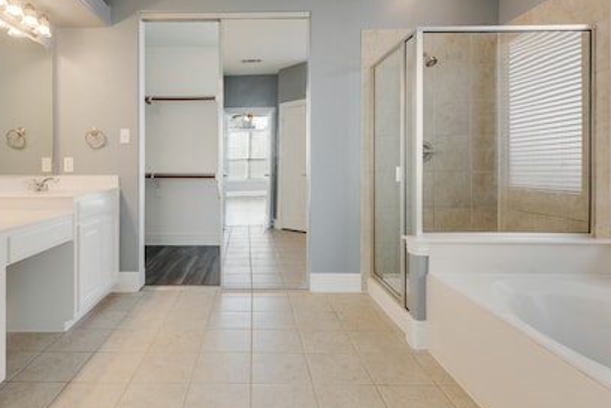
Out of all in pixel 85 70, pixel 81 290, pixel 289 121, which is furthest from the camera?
pixel 289 121

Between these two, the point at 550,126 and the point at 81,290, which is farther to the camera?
the point at 550,126

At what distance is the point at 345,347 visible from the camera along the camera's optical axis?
7.63ft

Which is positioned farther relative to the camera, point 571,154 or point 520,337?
point 571,154

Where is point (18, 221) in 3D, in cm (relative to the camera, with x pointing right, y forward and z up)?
(-140, 162, -9)

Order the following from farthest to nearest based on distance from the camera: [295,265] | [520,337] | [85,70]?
[295,265] → [85,70] → [520,337]

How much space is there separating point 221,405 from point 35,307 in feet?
4.56

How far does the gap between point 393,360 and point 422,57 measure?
5.77 ft

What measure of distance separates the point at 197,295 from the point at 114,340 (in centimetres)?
86

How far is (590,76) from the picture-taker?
241cm

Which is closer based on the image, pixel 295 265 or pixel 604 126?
pixel 604 126

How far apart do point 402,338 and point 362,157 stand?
52.7 inches

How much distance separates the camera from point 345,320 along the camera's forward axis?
2.70m

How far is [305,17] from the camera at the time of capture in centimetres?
294

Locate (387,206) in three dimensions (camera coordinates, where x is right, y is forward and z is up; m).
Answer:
(0.58, 2.98, 0.00)

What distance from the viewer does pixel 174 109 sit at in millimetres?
4447

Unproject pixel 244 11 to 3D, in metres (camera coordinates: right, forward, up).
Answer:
(-0.50, 2.81, 1.56)

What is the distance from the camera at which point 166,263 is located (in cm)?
378

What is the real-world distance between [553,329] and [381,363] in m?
0.84

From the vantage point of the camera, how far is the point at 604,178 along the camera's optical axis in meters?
2.40

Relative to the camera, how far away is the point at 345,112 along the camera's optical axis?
3.07 metres

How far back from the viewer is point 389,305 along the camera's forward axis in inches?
111

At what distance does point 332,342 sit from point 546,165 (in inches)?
72.4
